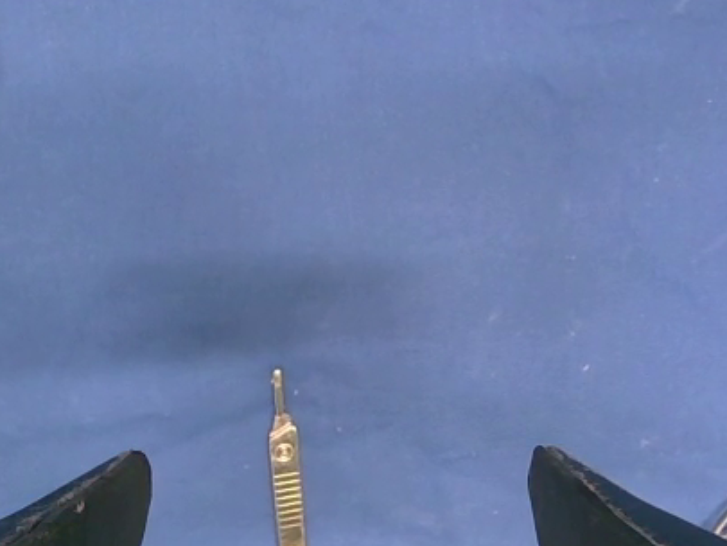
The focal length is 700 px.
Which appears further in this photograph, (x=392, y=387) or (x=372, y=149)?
(x=392, y=387)

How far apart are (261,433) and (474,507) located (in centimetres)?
8.4

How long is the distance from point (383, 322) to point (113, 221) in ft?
0.277

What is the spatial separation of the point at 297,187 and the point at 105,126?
5.4cm

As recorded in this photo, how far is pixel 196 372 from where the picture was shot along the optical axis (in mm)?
214

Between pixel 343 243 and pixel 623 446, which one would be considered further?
pixel 623 446

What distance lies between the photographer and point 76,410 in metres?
0.211

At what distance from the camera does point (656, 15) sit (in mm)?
213

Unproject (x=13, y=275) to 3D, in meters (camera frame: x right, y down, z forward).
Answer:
(-0.098, 0.001, 0.198)

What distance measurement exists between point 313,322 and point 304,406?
0.095 ft

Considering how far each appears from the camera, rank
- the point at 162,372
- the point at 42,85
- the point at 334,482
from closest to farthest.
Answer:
the point at 42,85, the point at 162,372, the point at 334,482

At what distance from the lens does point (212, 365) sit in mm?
215

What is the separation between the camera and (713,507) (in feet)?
0.874

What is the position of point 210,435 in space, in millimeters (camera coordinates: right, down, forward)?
(-49, 52, 221)

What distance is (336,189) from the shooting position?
0.208 meters

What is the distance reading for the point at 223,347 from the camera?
8.42 inches

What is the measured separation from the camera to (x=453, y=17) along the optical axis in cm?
20.2

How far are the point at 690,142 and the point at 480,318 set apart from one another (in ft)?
0.287

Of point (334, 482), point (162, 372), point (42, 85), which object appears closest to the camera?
point (42, 85)

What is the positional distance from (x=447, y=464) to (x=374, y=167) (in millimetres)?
105

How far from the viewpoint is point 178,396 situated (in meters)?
0.215

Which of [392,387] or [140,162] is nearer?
[140,162]

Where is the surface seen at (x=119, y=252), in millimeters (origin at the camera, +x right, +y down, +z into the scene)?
(-69, -6, 201)
